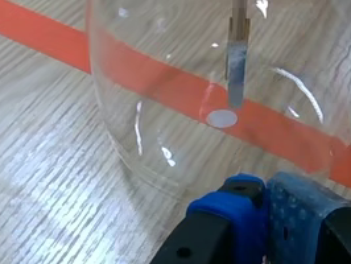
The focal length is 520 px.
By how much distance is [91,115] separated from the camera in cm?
21.1

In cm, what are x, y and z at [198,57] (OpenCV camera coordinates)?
(1.0, -3.2, 22.8)

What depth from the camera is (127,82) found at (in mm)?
219

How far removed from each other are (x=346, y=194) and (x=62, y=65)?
13.0 centimetres

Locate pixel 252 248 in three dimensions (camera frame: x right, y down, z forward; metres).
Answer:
(0.020, 0.030, 0.132)

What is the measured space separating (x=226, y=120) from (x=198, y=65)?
0.03 meters

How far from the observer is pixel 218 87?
21.6 centimetres

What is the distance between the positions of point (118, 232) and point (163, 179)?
25mm

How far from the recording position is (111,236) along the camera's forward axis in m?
0.18

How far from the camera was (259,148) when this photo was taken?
197mm

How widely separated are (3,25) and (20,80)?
3.6 cm

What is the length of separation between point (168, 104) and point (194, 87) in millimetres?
14

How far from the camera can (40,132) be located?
0.679 feet

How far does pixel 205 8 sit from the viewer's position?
0.25 meters

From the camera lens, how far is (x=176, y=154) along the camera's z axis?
0.20m

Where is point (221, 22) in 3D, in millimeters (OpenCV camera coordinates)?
(21, -49, 241)

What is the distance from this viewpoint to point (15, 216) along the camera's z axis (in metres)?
0.18
